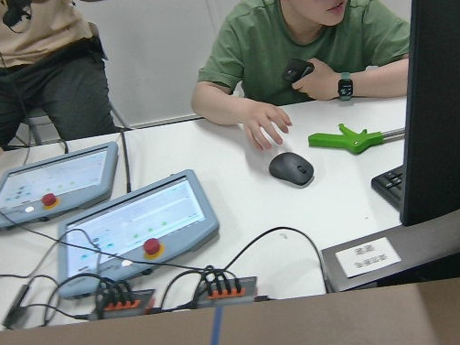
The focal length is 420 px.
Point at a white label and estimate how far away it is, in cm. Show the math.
Location: (371, 256)
Endpoints: (341, 265), (393, 249)
Size in the image = sqrt((393 - 341)^2 + (265 - 249)^2) = 54 px
Real size: about 7.9 cm
Distance = focal length * real size / size in the image = 420 * 7.9 / 54 = 61.4 cm
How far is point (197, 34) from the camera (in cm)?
224.5
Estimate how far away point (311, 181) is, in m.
0.872
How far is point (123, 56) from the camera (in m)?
2.304
